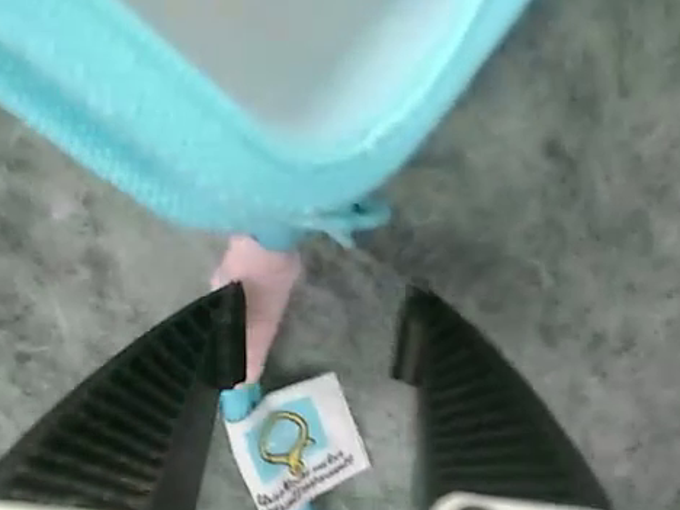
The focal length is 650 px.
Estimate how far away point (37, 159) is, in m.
0.141
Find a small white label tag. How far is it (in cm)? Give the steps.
Pixel: (297, 446)
Endpoints: (242, 474), (353, 424)
Size in pixels = √((353 − 242)² + (474 − 424)²) = 122 px
Real size ≈ 3.0 cm
Depth = focal length × real size / size in pixels = 650 × 3.0 / 122 = 16.0 cm
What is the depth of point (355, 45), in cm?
13.9
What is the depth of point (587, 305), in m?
0.153
